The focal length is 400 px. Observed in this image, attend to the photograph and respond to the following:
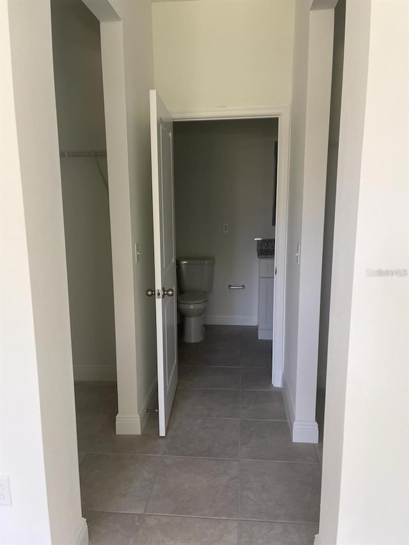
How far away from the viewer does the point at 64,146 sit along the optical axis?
2807 millimetres

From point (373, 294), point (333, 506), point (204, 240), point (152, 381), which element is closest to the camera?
point (373, 294)

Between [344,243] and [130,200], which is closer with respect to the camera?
[344,243]

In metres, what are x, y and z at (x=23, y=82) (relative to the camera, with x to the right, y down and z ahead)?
(-0.53, -0.55, 1.15)

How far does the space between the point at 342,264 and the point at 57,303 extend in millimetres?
969

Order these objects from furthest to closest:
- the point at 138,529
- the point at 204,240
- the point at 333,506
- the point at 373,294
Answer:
the point at 204,240
the point at 138,529
the point at 333,506
the point at 373,294

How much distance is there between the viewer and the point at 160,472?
6.81 ft

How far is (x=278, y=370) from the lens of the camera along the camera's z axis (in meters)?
2.98

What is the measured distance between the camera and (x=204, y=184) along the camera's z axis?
14.0 feet

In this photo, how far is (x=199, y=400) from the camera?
2.82 meters

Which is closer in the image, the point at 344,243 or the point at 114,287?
the point at 344,243

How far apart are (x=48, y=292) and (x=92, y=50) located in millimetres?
2071

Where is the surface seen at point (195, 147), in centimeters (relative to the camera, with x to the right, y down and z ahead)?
(-10, -132, 421)

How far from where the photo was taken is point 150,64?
2.60 metres

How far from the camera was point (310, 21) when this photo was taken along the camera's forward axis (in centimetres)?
199

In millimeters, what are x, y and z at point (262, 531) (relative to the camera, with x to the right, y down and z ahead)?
(249, 1105, 1688)

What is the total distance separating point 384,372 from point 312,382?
1.17 metres

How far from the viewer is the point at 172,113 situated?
2.71m

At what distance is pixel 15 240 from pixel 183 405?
6.32 ft

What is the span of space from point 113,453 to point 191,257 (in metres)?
2.45

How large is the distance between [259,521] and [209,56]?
2.69 metres

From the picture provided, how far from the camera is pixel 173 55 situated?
8.70 feet

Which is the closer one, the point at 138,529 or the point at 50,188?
the point at 50,188
